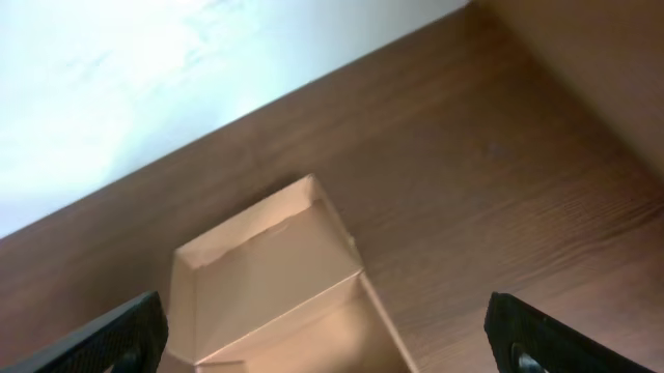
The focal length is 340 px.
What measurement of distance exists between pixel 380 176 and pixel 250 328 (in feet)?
0.852

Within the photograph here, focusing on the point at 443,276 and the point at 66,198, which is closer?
the point at 443,276

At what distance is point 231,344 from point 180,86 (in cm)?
35.8

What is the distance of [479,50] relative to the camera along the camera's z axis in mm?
530

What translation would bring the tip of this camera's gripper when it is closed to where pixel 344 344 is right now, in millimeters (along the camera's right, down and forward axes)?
(19, 156, 306)

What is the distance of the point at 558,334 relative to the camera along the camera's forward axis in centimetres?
6.8

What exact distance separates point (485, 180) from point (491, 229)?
0.219ft

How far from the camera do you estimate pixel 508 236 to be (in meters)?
0.410

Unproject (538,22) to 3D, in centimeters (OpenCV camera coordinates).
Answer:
(29.9, -23.3, 47.5)

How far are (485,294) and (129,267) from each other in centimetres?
49.7

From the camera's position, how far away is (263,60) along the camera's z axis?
1.667ft

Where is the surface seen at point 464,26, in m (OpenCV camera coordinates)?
(0.225, -0.264, 0.556)

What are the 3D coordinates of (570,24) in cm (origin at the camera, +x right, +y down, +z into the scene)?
(31.2, -20.8, 43.1)

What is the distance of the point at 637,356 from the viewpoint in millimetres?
338

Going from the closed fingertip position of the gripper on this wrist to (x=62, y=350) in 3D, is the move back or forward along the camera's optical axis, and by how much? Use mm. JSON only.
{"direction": "back", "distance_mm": 34}

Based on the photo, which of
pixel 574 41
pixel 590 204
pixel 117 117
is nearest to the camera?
pixel 590 204

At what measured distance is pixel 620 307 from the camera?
0.357 metres

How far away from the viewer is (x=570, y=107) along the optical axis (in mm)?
460

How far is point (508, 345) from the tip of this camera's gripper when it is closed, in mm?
47

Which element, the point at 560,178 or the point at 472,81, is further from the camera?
the point at 472,81

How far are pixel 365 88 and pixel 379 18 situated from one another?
4.32 inches

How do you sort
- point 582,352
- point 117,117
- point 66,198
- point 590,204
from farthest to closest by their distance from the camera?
point 66,198, point 117,117, point 590,204, point 582,352

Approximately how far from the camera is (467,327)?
0.380 metres

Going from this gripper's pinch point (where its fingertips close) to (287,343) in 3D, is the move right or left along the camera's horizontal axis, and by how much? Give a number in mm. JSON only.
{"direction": "left", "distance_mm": 51}

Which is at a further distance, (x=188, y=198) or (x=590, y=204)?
(x=188, y=198)

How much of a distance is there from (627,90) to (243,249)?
51.2cm

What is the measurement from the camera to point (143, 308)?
8.4cm
